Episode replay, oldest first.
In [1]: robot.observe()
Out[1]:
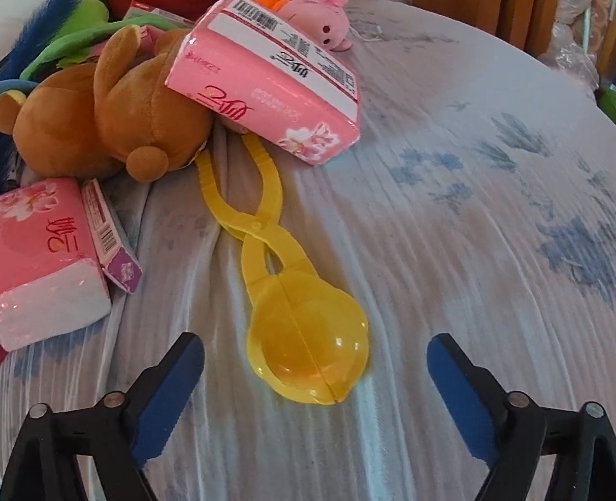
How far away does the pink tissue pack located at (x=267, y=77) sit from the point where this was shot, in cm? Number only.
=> 14.2
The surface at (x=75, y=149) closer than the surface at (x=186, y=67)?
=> No
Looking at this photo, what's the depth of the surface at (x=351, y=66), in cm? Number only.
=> 28.4
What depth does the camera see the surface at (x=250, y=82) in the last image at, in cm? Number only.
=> 14.4
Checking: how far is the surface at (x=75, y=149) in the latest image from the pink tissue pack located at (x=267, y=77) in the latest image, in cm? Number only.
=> 15.1
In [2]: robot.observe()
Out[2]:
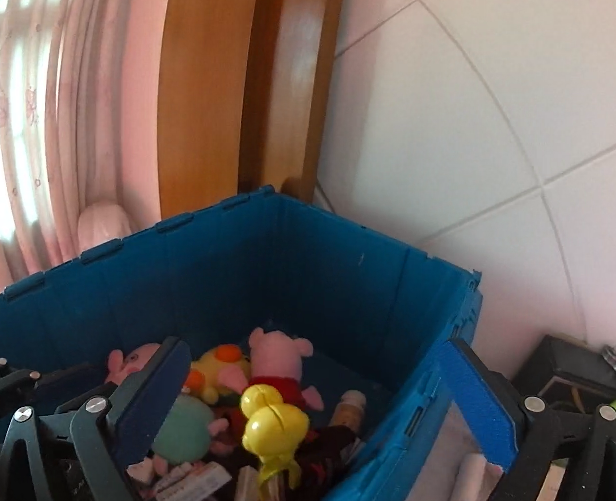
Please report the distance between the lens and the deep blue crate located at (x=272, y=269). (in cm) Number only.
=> 61.3
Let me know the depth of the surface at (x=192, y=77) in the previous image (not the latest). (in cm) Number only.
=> 14.0
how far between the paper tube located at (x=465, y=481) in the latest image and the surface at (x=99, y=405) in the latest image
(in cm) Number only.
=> 53.0
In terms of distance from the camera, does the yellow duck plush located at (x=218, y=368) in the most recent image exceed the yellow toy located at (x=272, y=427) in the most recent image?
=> Yes
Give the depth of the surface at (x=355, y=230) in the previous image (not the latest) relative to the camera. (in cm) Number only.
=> 17.6
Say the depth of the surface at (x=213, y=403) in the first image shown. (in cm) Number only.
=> 13.4
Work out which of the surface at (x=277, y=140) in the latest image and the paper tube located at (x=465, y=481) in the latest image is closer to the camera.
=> paper tube located at (x=465, y=481) in the latest image
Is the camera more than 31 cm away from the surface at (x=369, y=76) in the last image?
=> Yes
